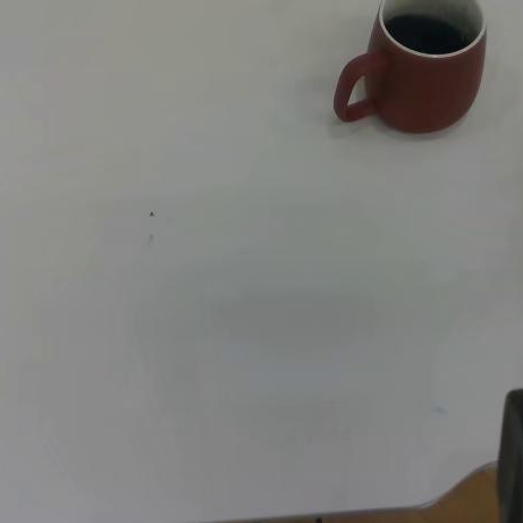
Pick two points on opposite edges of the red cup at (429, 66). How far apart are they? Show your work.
Actual size ≈ 10.8 cm
Opposite edges: (345, 66), (483, 66)
Apparent size = 483 − 345 = 138 px
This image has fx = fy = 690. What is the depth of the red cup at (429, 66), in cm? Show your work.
Distance from the camera = focal length × actual size ÷ apparent size = 690 × 10.8 ÷ 138 = 54.0 cm
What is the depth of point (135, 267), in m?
0.529
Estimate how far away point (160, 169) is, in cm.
56.7
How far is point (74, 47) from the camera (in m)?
0.625
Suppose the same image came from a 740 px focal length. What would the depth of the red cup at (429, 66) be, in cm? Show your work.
Distance from the camera = focal length × actual size ÷ apparent size = 740 × 10.8 ÷ 138 = 57.9 cm
